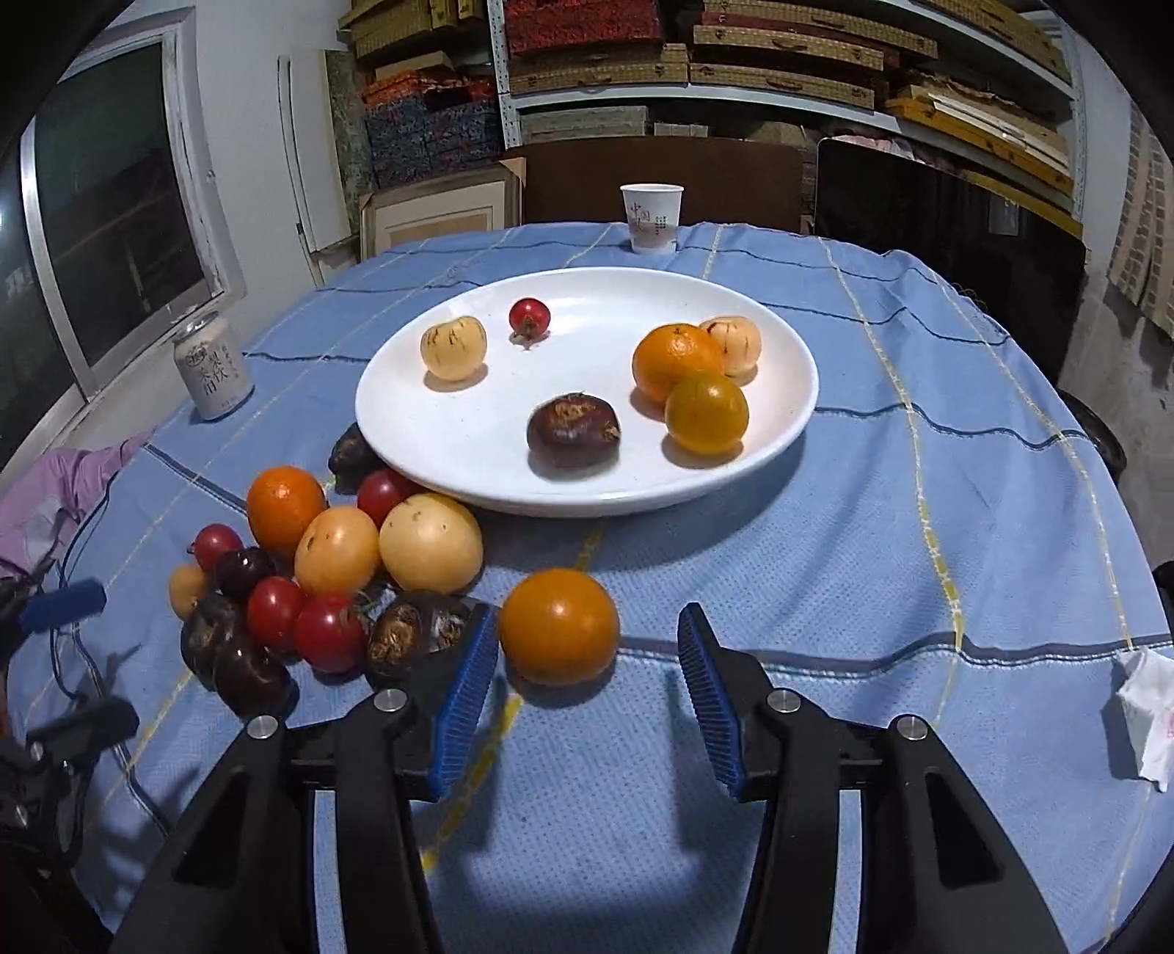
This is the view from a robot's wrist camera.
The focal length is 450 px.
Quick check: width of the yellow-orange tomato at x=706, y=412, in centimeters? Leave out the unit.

3.6

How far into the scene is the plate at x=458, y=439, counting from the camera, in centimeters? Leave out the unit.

22.7

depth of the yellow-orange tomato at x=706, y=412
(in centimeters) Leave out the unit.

18.6

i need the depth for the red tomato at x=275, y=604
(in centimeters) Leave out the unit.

14.0

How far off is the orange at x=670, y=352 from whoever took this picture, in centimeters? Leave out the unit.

21.0

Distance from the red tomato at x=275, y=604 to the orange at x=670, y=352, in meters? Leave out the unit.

0.208

